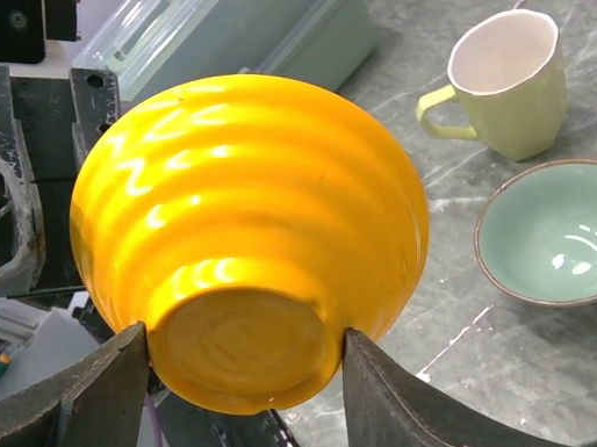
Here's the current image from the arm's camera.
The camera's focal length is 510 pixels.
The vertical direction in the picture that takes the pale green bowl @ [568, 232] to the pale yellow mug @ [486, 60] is up.
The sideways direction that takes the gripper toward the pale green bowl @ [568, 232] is right.
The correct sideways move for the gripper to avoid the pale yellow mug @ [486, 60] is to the left.
